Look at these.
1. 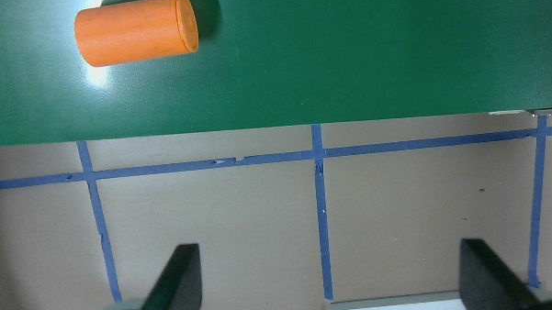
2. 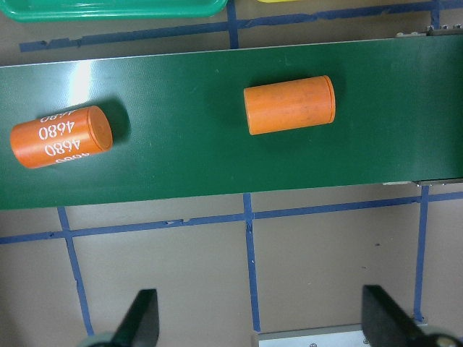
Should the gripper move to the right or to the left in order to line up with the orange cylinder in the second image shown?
left

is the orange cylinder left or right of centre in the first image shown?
left

